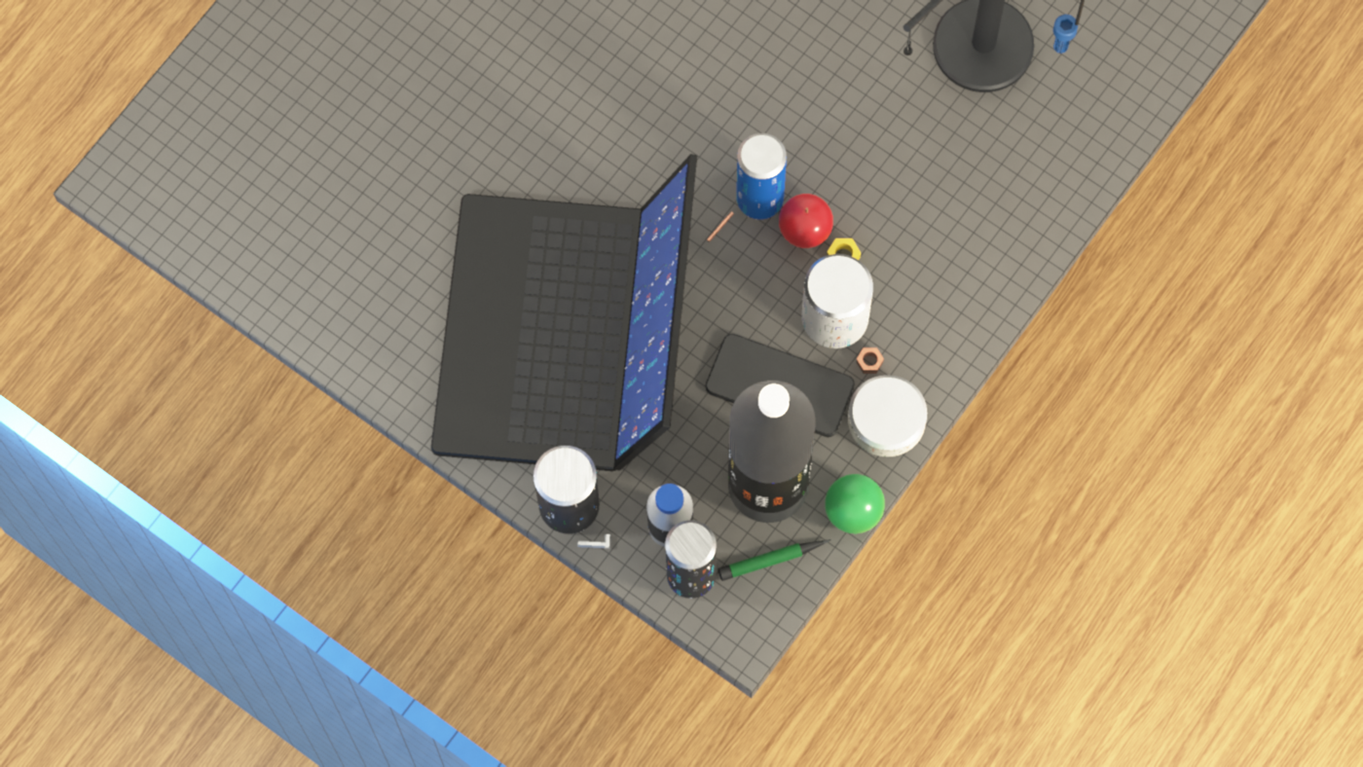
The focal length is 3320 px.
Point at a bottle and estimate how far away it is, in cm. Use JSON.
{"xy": [770, 451], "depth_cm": 337.1}
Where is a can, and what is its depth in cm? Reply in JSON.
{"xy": [690, 559], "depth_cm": 345.3}
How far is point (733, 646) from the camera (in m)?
3.562
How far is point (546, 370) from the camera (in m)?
3.645
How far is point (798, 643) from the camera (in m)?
4.234
